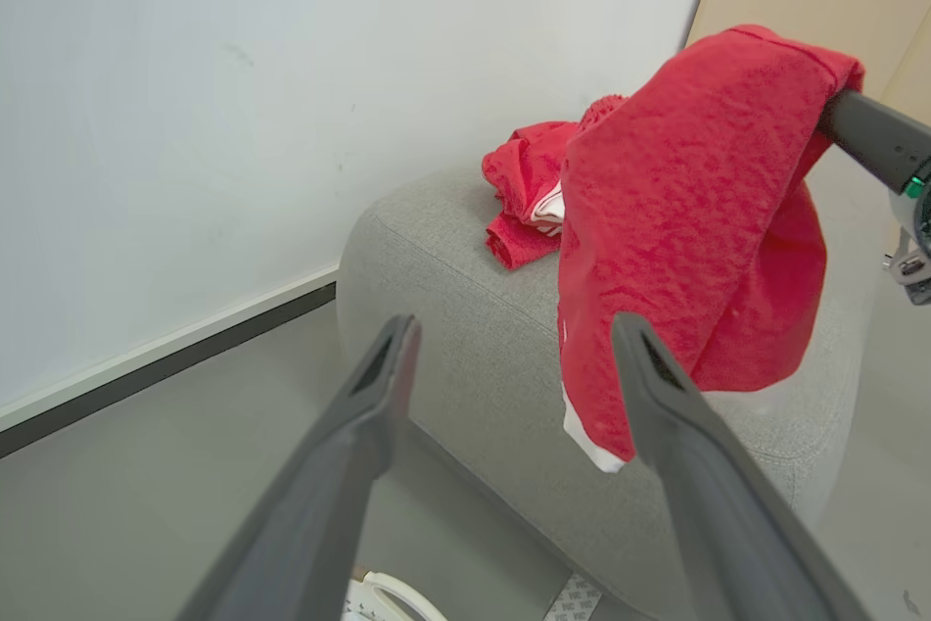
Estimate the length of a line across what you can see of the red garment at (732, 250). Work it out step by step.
Physical span ≈ 11.5 cm
Opposite edges: (566, 218), (823, 269)
Apparent span = √((823 − 566)² + (269 − 218)²) = 262 px
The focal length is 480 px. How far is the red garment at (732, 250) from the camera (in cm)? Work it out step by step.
Distance = focal length × physical span / apparent span = 480 × 11.5 / 262 = 21.1 cm
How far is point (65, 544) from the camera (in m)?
0.502
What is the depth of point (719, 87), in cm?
18.4
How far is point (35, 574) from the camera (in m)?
0.473
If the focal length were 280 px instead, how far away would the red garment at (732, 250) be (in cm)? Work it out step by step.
Distance = focal length × physical span / apparent span = 280 × 11.5 / 262 = 12.3 cm
